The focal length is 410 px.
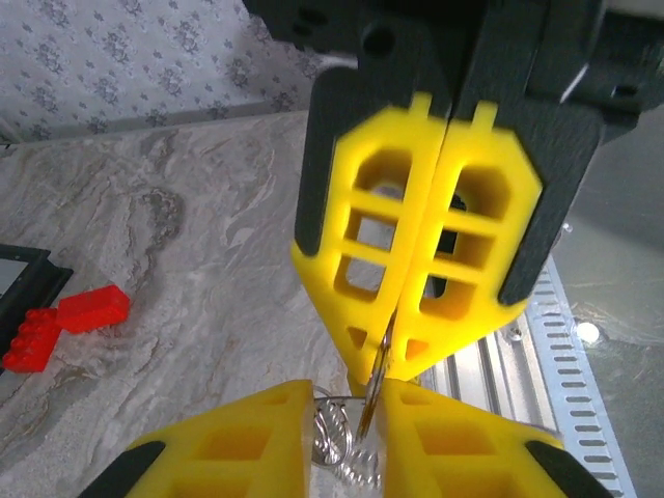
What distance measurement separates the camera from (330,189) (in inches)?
3.21

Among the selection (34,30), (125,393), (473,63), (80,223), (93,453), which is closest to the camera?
(473,63)

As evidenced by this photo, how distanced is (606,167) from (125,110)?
0.74 meters

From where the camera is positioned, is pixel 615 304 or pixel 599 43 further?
pixel 615 304

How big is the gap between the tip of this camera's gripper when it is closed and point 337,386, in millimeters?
278

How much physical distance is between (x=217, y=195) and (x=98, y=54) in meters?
0.34

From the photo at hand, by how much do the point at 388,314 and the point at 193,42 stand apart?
65.6cm

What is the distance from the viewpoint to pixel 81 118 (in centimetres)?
72.4

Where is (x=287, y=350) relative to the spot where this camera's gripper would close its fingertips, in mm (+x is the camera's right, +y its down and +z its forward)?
(-48, 60, 292)

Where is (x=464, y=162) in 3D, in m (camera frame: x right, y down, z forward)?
(0.024, -0.016, 0.075)

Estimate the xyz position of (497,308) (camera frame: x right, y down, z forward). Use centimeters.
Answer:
(3.3, 1.2, 8.4)

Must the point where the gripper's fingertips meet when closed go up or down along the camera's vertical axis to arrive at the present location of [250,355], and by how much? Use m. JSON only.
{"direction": "down", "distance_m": 0.066}

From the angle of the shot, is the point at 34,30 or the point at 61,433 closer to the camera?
the point at 61,433

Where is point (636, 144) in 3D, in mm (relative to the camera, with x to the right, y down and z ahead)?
(353, -124, 474)

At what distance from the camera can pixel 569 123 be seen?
70 mm

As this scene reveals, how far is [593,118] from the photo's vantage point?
0.225 ft

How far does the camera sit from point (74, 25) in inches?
23.40

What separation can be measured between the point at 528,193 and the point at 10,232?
0.67 metres

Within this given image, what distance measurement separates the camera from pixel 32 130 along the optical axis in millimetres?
745

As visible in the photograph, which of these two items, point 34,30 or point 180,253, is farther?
point 34,30

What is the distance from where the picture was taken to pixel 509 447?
0.201ft

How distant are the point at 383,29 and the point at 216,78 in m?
0.66

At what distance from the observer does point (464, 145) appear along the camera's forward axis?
0.07 metres

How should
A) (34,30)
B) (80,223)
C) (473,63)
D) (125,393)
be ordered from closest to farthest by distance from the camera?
(473,63) < (125,393) < (80,223) < (34,30)

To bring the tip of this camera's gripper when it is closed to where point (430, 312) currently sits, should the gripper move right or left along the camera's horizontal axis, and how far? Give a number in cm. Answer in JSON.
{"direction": "right", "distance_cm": 1.9}

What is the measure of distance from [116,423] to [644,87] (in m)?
0.43

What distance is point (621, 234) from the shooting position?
406mm
